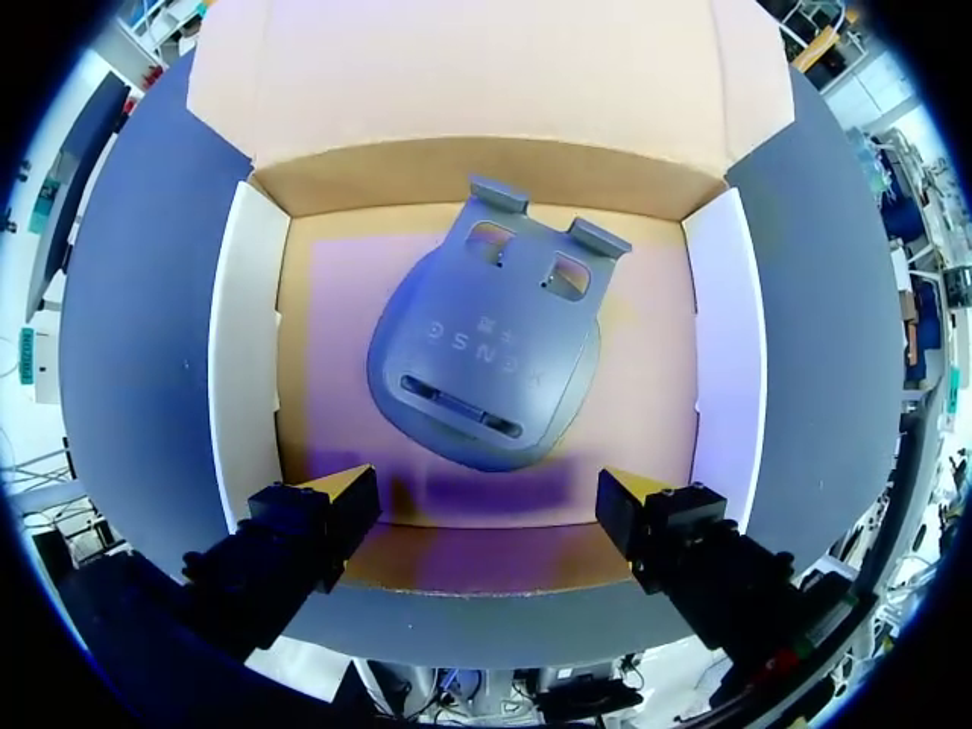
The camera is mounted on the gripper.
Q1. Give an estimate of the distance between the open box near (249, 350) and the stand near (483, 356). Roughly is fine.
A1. Approx. 97 millimeters.

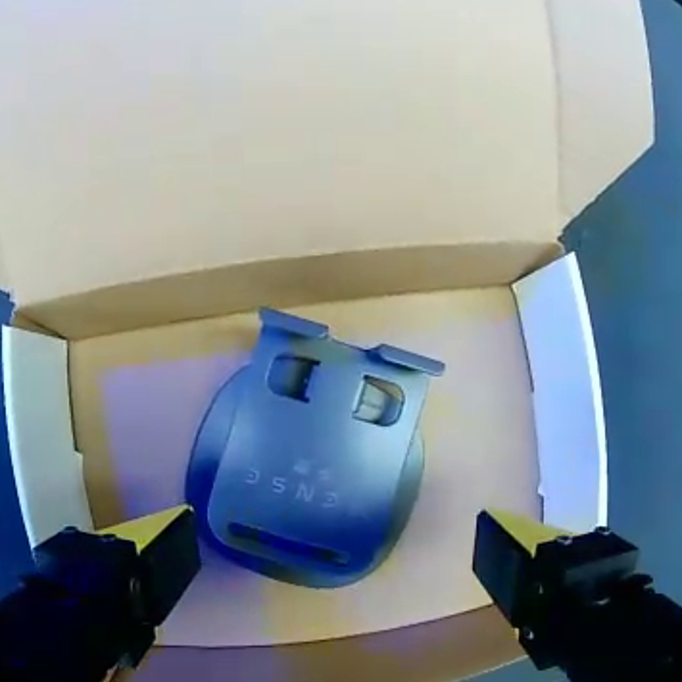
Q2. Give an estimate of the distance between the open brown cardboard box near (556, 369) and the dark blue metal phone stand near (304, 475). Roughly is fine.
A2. Approx. 95 millimeters.

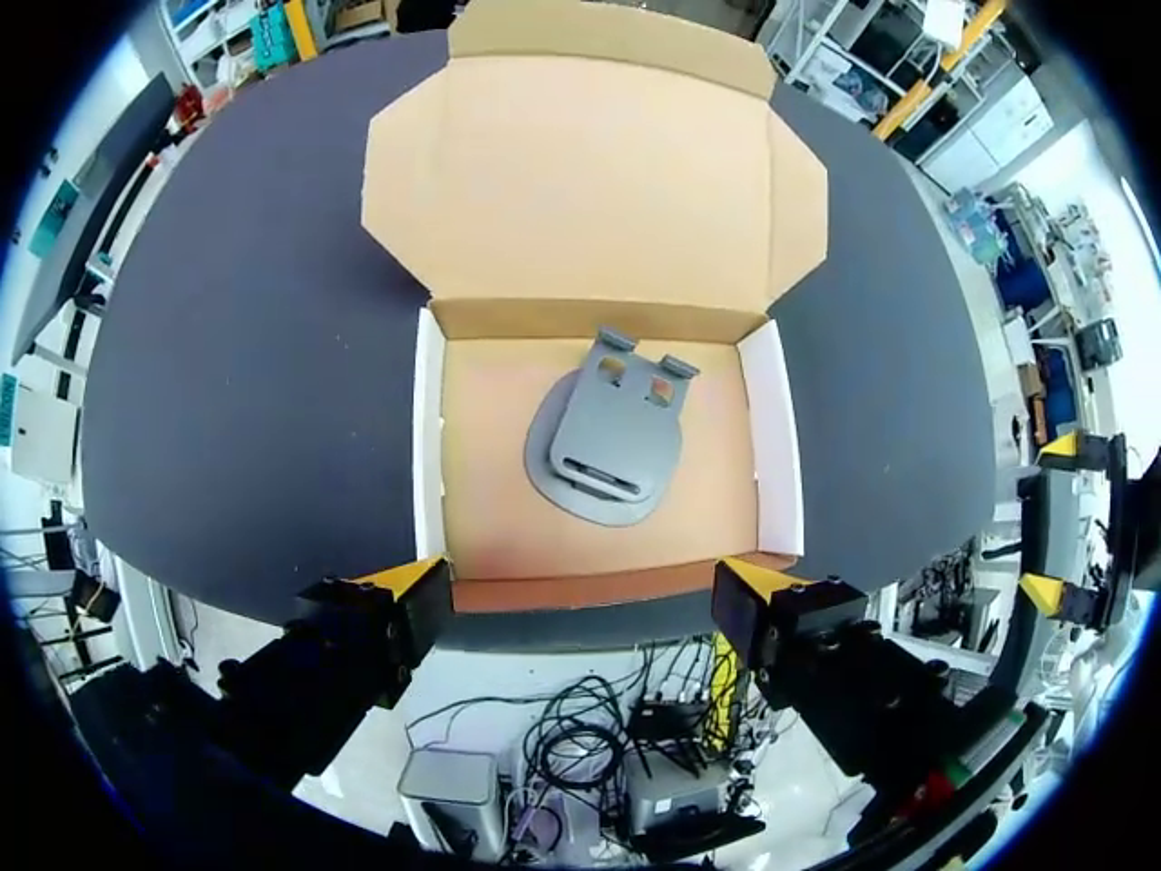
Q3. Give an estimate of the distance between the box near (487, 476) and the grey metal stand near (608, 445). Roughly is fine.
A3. Approx. 67 millimeters.

